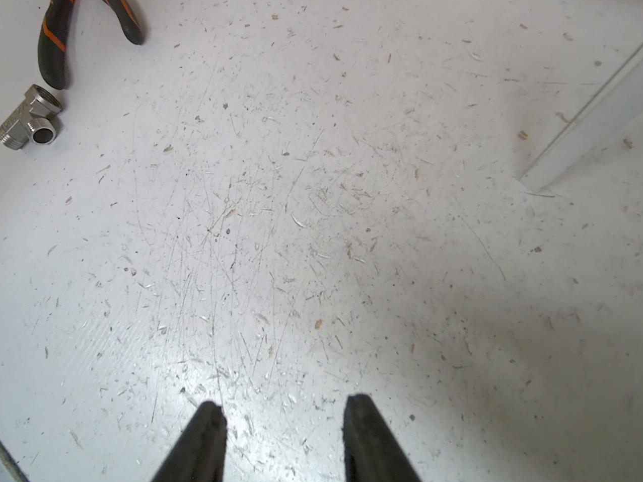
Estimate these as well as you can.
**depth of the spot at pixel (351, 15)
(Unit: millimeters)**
256 mm.

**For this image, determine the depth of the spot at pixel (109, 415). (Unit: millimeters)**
212 mm.

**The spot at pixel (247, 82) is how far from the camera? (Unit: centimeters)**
25.4 cm.

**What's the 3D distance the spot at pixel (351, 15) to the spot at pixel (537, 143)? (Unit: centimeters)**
15.3 cm.

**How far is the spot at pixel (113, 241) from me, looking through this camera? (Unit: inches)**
9.3 in.

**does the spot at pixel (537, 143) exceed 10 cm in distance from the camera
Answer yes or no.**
Yes.

